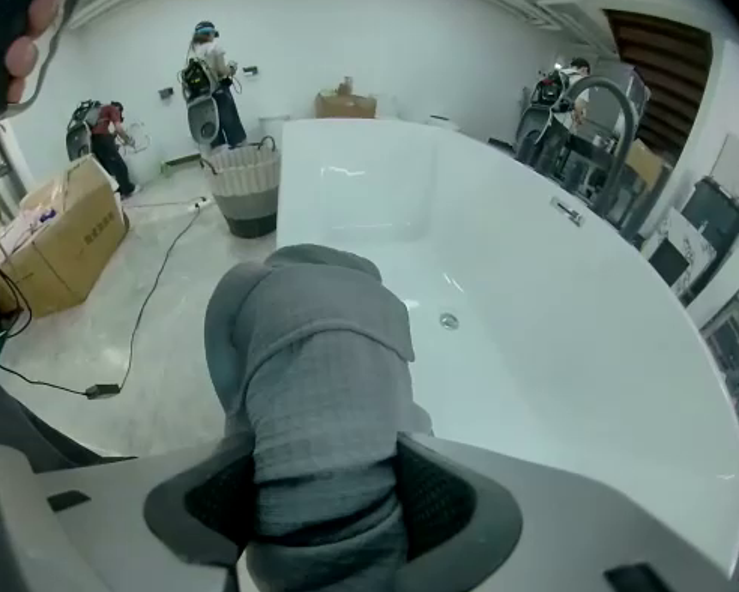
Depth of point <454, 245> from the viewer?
91.6 centimeters
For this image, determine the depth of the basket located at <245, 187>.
89.0 centimeters
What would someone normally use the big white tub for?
It is normally used for bathing.
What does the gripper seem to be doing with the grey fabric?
holding the bundled grey cloth
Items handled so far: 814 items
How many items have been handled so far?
So far, 814 items have been handled.
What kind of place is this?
an indoor room with white walls
